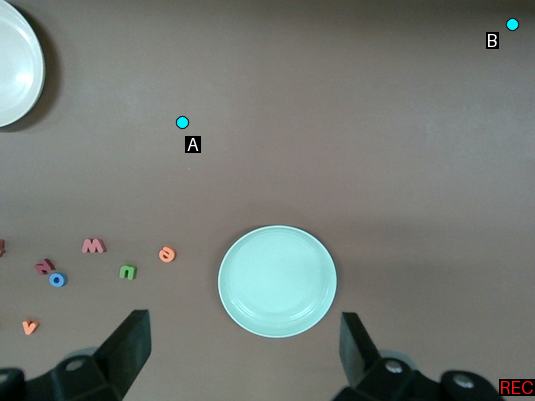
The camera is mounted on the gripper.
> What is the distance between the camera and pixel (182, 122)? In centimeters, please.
The camera sees pixel (182, 122) at a depth of 52.7 cm.
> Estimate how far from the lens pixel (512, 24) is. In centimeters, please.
Pixel (512, 24) is at a depth of 50.6 cm.
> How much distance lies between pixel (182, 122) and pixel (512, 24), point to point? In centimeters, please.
The estimated distance from pixel (512, 24) to pixel (182, 122) is 54.5 cm.
